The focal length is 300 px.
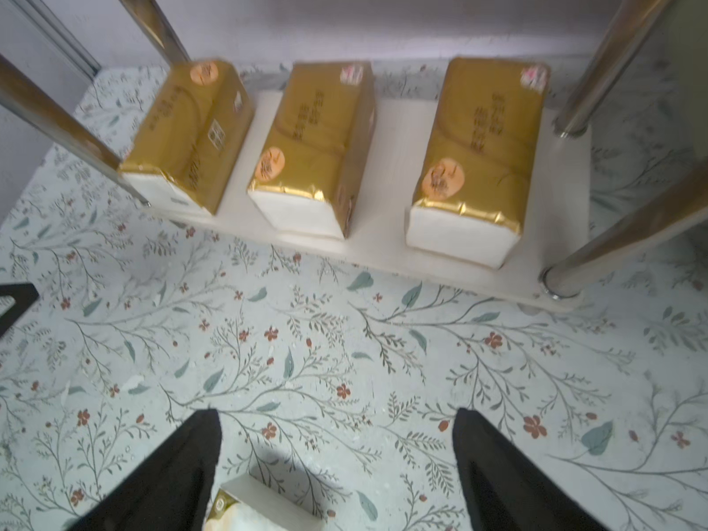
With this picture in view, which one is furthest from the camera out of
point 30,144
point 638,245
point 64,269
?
point 30,144

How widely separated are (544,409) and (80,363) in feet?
1.822

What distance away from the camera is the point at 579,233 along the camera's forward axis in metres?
0.279

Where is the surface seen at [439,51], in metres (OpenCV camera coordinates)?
(0.133, -0.315, 0.473)

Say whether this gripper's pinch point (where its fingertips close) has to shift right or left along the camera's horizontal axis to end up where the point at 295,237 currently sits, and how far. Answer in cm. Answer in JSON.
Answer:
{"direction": "left", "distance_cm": 5.9}

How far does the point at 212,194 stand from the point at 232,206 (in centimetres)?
2.6

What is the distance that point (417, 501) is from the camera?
0.933ft

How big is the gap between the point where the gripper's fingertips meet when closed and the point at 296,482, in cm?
26.3

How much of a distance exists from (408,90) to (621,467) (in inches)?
18.55

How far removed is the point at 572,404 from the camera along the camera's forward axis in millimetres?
293

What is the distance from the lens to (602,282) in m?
0.325

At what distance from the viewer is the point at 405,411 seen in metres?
0.310

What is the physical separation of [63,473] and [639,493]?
0.588m

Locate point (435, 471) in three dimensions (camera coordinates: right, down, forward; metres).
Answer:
(0.076, 0.181, 0.290)

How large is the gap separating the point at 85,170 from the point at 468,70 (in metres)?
0.642

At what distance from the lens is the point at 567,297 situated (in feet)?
0.856

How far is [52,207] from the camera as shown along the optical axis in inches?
19.27

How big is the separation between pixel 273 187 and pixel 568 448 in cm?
34.1

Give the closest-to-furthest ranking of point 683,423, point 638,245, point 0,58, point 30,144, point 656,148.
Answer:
1. point 638,245
2. point 0,58
3. point 683,423
4. point 656,148
5. point 30,144

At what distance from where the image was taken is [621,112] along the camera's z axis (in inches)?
15.27

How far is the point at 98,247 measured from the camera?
0.443 m

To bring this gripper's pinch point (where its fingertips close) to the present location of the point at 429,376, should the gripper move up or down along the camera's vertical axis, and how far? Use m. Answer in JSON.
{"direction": "down", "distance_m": 0.058}

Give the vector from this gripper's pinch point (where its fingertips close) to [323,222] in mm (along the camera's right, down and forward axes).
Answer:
(-24, -88, 184)

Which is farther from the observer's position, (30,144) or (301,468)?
(30,144)

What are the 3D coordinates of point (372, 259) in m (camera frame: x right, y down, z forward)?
(0.017, -0.006, 0.299)

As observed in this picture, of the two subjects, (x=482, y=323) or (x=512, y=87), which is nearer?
(x=512, y=87)

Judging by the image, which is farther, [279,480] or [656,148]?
[656,148]
